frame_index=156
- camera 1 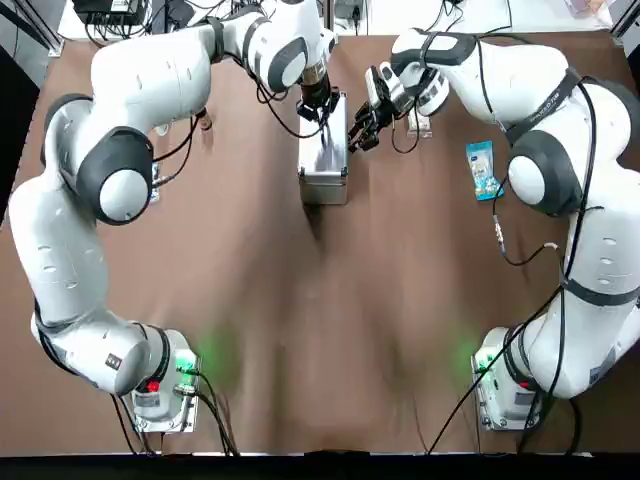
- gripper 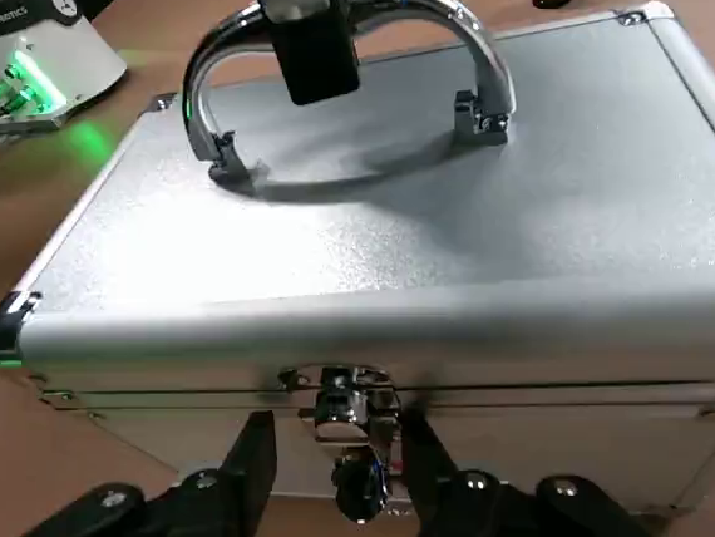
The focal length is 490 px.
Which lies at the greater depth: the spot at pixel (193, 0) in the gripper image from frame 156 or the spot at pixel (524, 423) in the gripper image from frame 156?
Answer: spot at pixel (193, 0) in the gripper image from frame 156
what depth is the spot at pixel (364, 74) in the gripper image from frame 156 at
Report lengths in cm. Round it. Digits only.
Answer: 20
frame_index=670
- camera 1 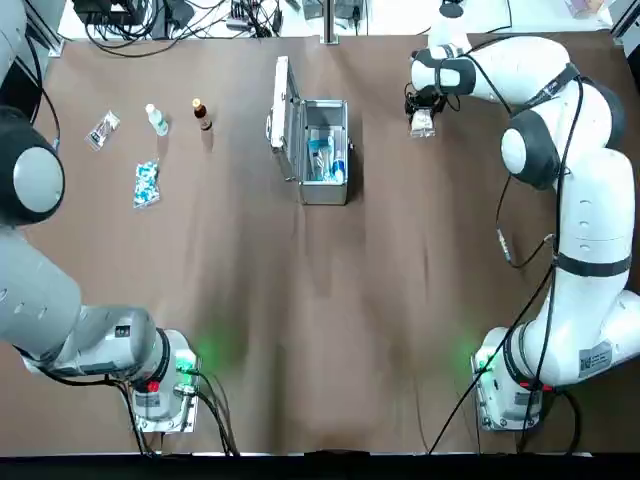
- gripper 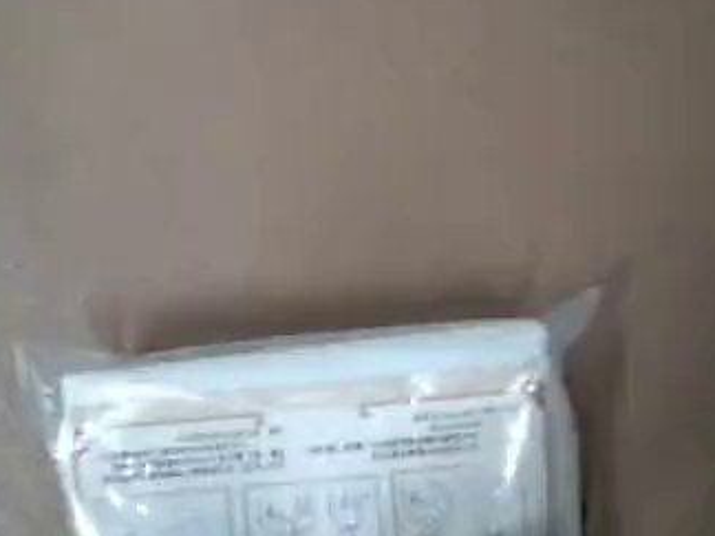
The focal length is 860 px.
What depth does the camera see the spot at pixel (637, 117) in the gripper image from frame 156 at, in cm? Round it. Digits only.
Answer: 14
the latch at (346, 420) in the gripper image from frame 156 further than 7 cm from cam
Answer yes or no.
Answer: Yes
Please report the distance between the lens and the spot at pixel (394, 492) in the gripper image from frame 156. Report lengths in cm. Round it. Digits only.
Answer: 20
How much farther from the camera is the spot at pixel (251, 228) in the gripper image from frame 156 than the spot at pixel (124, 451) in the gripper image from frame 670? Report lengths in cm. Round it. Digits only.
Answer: 5
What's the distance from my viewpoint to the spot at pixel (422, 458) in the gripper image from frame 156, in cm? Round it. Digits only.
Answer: 12
